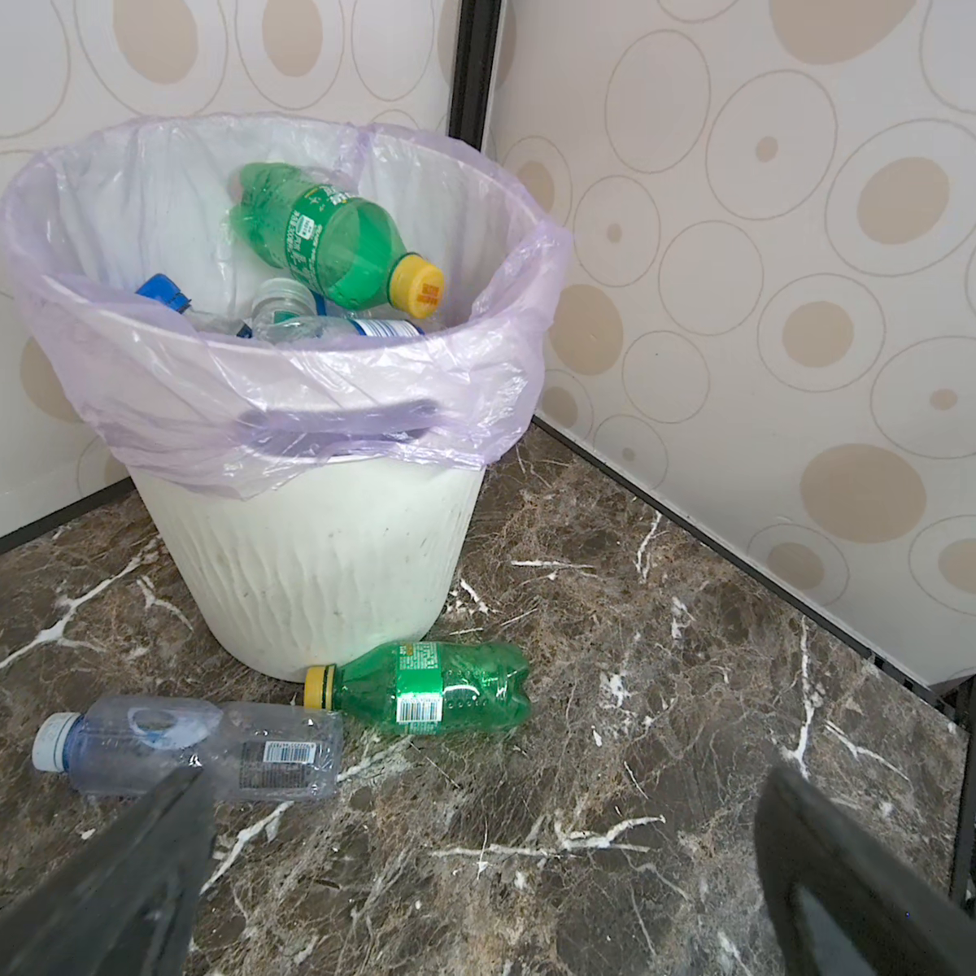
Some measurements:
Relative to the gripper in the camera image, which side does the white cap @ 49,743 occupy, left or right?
left
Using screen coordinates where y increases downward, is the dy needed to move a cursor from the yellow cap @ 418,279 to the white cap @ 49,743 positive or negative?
positive
